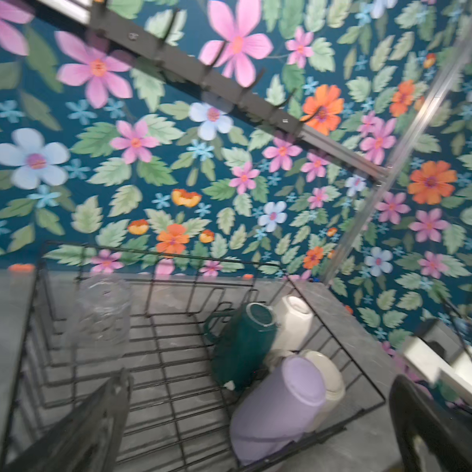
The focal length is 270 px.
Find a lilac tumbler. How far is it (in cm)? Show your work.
Location: (273, 416)
Edges: (235, 454), (319, 371)
Apparent size = sqrt((319 - 235)^2 + (454 - 371)^2) = 118 px
True size ≈ 14.8 cm
Distance = focal length * true size / apparent size = 270 * 14.8 / 118 = 33.9 cm
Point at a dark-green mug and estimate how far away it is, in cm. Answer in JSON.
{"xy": [242, 343], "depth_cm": 38.6}
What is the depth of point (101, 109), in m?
0.425
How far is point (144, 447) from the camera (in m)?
0.325
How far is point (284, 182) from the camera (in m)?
0.690
